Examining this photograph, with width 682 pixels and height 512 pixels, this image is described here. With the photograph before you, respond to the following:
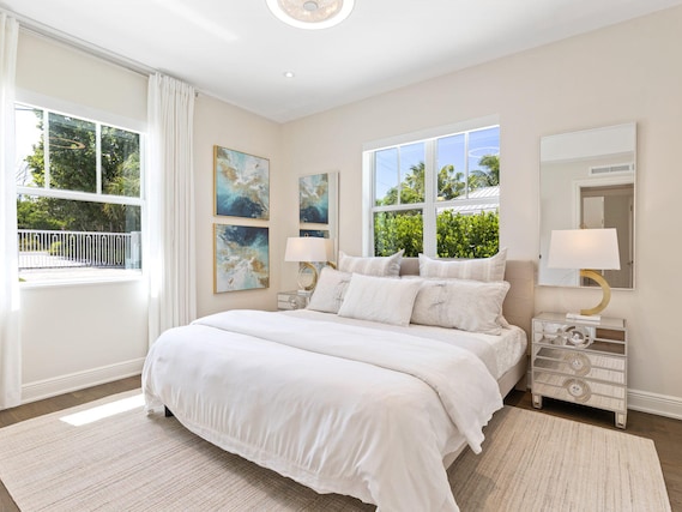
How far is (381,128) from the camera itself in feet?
12.9

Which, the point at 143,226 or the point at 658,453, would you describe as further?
the point at 143,226

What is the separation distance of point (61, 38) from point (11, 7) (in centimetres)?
34

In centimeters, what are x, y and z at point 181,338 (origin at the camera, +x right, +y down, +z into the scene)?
(-101, 52, 233)

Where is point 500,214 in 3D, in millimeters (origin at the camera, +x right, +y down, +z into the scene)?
(1397, -367, 3202)

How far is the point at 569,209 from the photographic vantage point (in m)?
2.85

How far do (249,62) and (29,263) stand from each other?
247 cm

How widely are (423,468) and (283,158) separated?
4.21 meters

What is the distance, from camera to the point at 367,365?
1.75 m

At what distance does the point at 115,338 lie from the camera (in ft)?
11.0

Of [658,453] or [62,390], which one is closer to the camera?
[658,453]

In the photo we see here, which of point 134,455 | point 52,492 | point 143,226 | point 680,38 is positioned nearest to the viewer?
point 52,492

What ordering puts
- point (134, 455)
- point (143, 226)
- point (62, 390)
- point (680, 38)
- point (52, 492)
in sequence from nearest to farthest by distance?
point (52, 492), point (134, 455), point (680, 38), point (62, 390), point (143, 226)

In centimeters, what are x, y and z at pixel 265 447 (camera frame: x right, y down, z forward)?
(-35, 89, 171)

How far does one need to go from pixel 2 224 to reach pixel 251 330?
78.8 inches

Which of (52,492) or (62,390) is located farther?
(62,390)

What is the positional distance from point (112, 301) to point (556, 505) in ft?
11.7

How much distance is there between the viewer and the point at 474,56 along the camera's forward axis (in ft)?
10.5

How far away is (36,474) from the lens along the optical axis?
6.23ft

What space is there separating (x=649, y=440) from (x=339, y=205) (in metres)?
3.26

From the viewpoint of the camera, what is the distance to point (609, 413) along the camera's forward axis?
8.48ft

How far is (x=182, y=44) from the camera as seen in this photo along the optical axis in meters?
3.04

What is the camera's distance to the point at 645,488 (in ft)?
5.74
